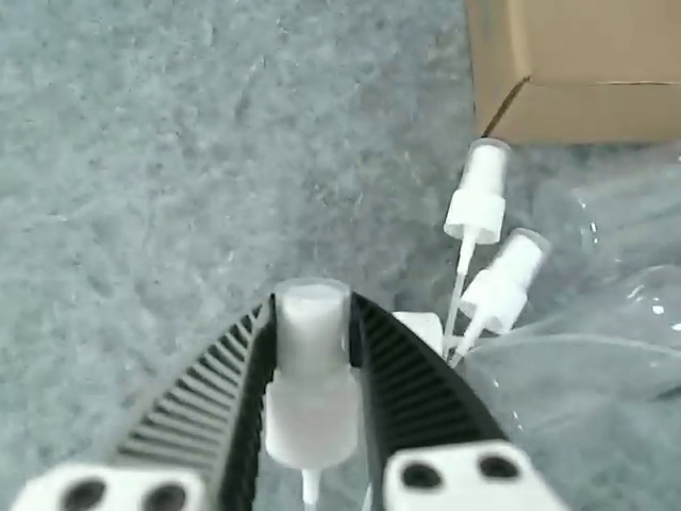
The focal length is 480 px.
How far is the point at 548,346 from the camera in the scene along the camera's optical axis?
0.189 meters

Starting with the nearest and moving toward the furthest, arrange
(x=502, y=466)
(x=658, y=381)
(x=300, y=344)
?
(x=502, y=466)
(x=300, y=344)
(x=658, y=381)

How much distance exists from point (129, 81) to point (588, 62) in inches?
7.47

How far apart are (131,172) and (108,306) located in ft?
0.190

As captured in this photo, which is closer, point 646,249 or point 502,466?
point 502,466

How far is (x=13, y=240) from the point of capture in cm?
20.6

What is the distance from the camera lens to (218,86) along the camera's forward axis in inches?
8.54

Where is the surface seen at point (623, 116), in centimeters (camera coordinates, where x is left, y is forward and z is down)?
(-10.9, 18.7, -5.5)

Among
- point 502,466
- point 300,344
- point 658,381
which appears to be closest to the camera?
point 502,466

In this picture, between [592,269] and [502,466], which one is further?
[592,269]

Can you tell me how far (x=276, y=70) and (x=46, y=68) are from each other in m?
0.107

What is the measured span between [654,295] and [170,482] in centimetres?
19.2

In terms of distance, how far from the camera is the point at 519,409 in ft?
0.603

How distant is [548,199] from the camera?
201mm

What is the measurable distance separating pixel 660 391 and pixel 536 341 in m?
0.048

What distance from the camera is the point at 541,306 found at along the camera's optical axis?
0.631 feet

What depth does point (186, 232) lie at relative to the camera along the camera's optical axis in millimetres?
201

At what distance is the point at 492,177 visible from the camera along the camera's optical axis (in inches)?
7.54

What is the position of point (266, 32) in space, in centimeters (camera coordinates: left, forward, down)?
(3.4, 22.3, -10.5)

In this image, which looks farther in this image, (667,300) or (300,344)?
(667,300)

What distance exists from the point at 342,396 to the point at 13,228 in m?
0.167

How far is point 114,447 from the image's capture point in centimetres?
8.2

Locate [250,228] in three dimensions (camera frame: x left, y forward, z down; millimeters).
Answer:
(37, 200, -13)
